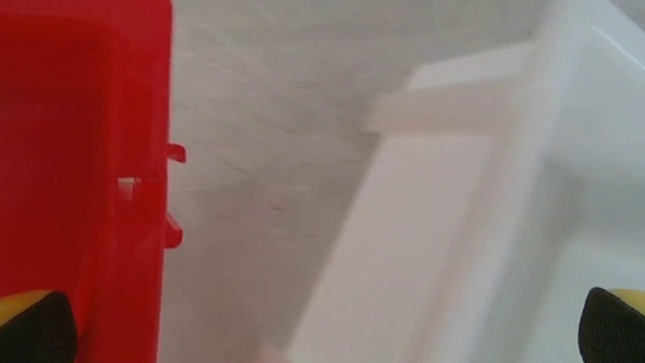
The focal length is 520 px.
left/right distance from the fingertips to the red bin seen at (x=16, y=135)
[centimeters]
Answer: To be in line with the red bin seen at (x=16, y=135), the fingertips should slide 8.5 centimeters to the left.
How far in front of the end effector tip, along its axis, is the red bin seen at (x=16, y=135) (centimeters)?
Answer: The forward offset of the red bin seen at (x=16, y=135) from the gripper's fingertips along the gripper's axis is 5.7 centimeters.
